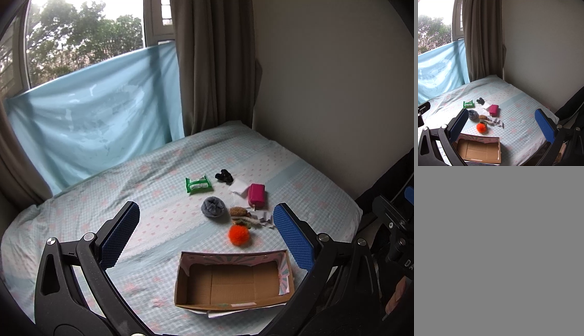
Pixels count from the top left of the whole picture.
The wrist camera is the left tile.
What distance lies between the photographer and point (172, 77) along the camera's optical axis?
3.095 ft

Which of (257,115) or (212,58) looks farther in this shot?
(257,115)

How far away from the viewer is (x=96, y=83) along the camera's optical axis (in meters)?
0.696

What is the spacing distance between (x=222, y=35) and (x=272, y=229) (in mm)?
1066

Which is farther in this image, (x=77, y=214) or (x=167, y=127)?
(x=167, y=127)

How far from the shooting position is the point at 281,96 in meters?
0.911

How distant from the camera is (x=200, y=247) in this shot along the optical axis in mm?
496

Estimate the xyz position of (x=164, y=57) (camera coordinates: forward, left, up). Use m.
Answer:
(0.852, 0.275, 0.648)

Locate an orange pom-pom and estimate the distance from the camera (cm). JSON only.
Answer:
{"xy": [239, 234], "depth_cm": 47.9}

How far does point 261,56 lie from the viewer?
886mm

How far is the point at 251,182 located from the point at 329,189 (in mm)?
426

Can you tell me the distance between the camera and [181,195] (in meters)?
0.674

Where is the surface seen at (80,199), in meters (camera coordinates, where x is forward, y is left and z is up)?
(0.626, 0.668, -0.216)

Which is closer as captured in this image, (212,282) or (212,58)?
(212,282)

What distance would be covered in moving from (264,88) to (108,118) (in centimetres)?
107.3

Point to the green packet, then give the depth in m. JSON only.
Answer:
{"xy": [198, 184], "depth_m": 0.676}

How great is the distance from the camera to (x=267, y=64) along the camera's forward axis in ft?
2.892

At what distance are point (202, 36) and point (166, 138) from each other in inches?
30.24

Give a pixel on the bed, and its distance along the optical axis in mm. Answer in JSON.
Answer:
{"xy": [155, 197], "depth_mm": 671}

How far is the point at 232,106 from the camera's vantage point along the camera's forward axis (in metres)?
1.158
